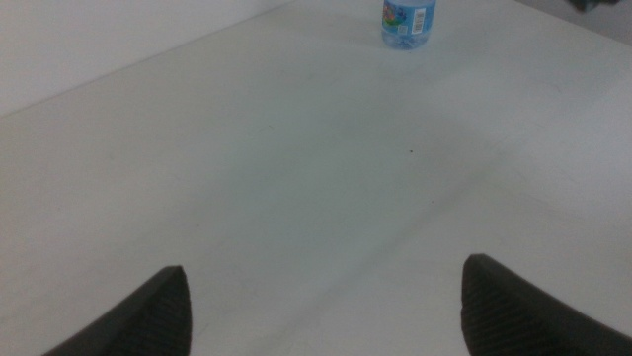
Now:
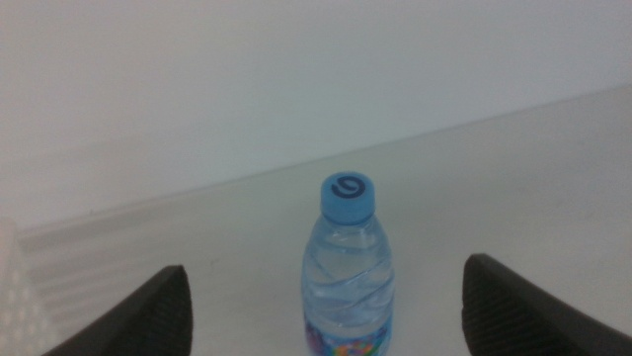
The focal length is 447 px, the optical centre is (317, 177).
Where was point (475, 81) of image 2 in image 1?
out of view
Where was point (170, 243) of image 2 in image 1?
out of view
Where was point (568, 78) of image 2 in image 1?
out of view
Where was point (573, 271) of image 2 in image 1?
[318, 130]
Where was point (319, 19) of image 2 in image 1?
out of view
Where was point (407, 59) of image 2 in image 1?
out of view
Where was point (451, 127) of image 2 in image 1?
[222, 33]
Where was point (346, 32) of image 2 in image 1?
out of view
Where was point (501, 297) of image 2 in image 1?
on the gripper
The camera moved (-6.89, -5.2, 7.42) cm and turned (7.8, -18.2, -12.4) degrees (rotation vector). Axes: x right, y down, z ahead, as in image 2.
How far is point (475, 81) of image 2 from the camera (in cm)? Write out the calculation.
In image 1: out of view, so can't triangulate
Depth by eye ≈ 57.6 cm
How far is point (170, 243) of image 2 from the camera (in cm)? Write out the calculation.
In image 1: out of view, so can't triangulate
Depth by eye ≈ 48.1 cm
